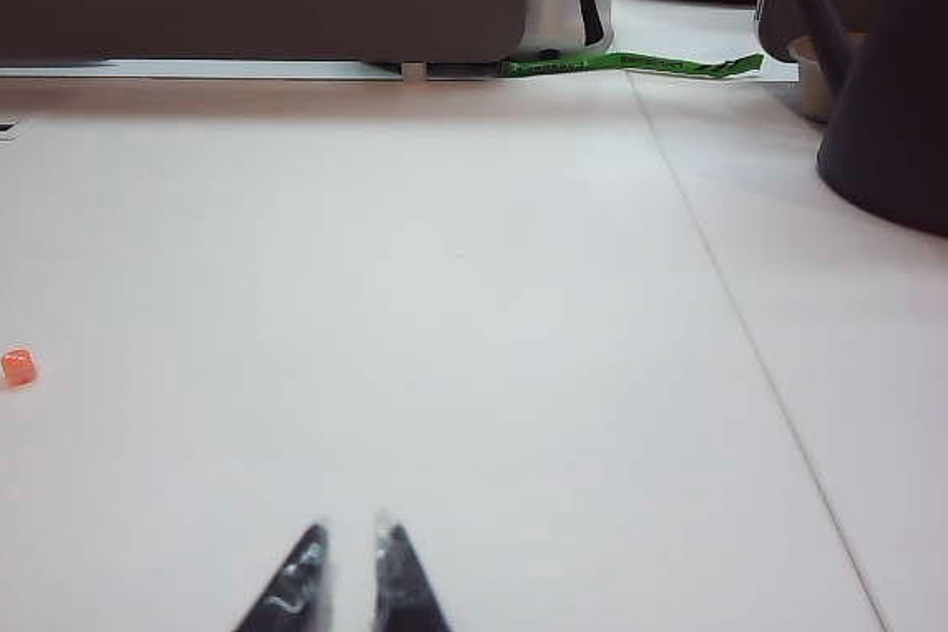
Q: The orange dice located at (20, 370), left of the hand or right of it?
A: left
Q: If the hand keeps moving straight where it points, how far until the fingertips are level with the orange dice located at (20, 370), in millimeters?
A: 194 mm
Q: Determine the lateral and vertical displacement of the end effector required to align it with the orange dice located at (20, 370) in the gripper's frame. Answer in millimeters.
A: left by 179 mm and down by 152 mm
